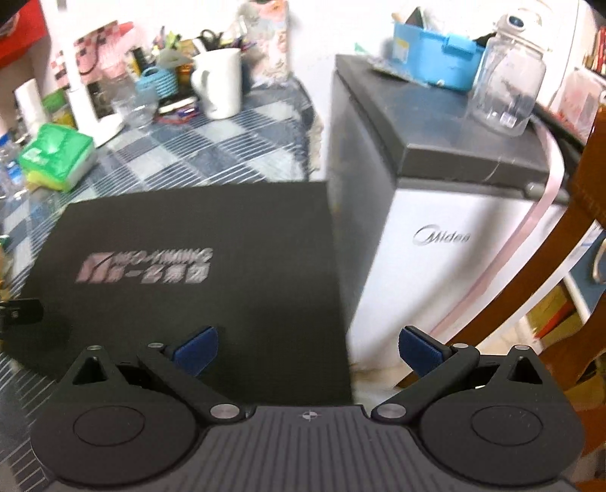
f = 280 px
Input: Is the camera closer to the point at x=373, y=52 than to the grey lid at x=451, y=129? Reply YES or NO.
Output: NO
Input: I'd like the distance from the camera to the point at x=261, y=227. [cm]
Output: about 17.8 centimetres
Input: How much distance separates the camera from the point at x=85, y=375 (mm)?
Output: about 61 millimetres
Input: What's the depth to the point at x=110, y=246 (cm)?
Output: about 20.5 centimetres
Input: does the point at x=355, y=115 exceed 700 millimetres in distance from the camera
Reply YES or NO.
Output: NO
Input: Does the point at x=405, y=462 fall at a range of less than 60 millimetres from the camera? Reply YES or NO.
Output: YES
